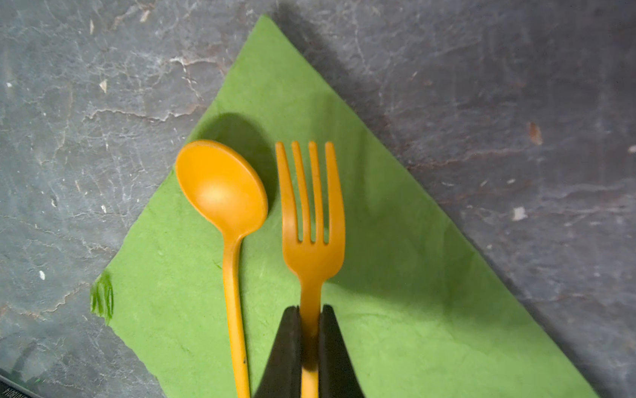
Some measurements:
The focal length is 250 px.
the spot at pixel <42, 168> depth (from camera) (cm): 15.3
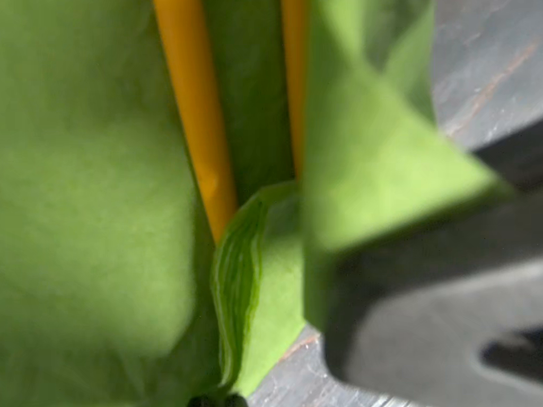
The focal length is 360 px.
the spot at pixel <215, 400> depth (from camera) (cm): 9.0
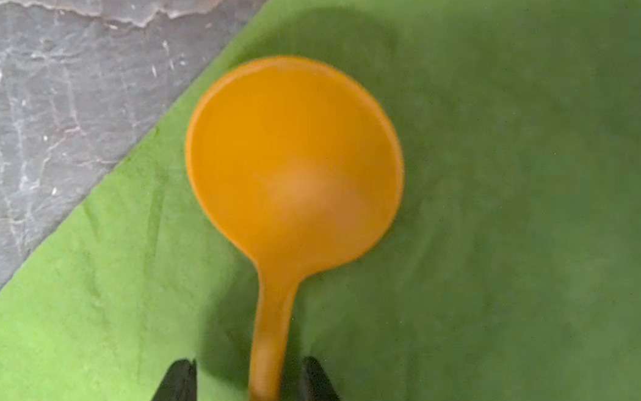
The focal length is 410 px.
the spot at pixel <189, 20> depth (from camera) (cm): 8.3
